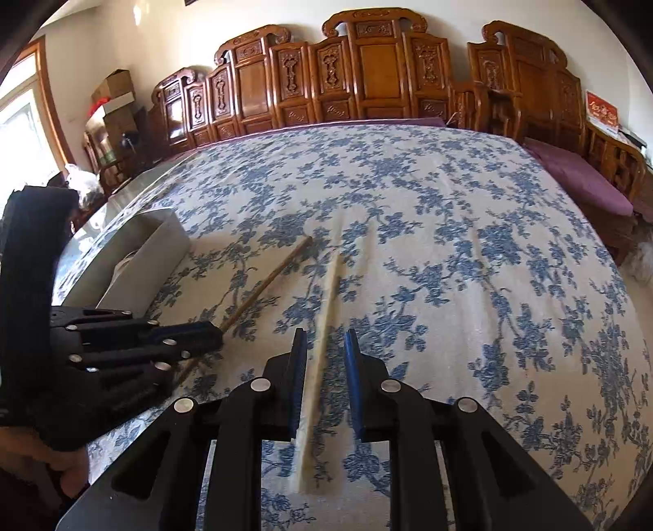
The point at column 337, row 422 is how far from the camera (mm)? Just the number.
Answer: 130
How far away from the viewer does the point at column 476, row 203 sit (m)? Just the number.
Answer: 0.258
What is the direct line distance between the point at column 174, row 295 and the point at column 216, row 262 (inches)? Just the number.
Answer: 2.3
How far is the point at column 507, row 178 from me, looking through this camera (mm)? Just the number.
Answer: 295
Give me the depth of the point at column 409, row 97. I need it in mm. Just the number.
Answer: 921
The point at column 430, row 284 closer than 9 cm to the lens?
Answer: No
